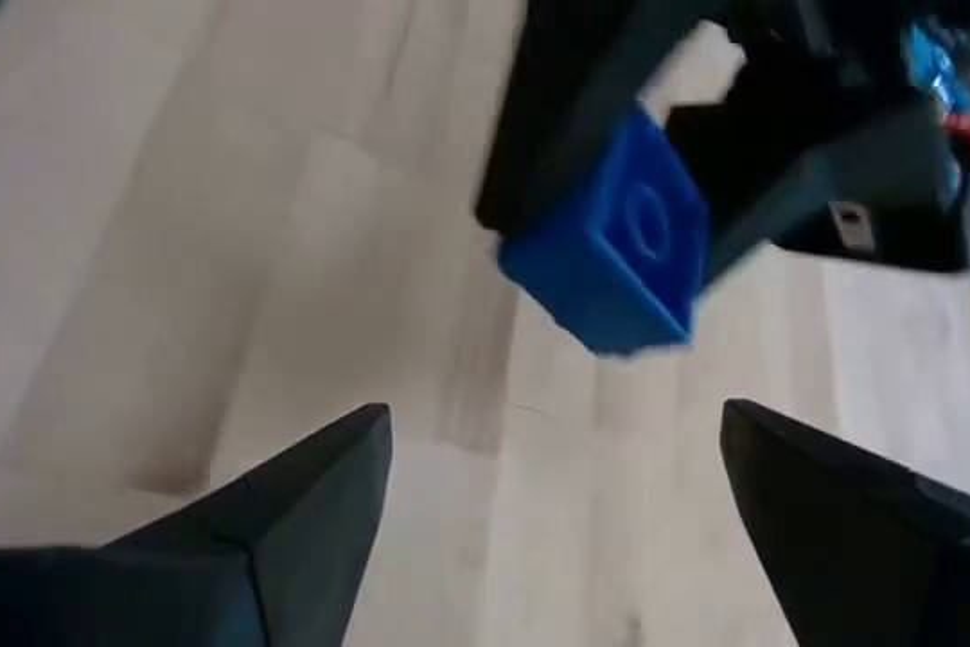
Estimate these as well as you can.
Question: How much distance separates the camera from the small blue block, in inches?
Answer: 3

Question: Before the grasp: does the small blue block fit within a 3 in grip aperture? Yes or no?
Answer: yes

